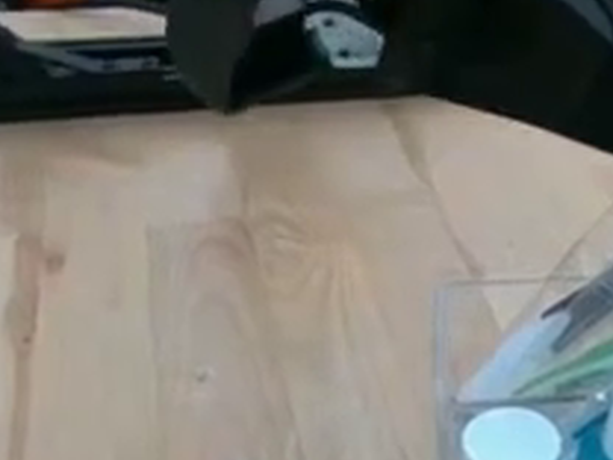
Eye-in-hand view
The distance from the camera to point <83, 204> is 0.502 meters.
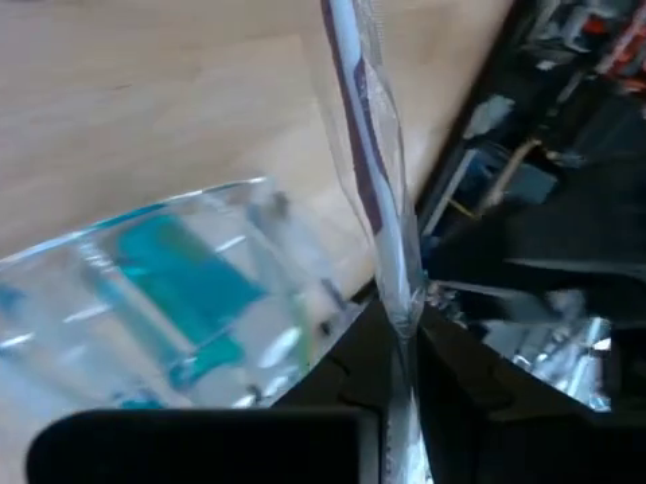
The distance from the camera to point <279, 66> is 0.232 meters.
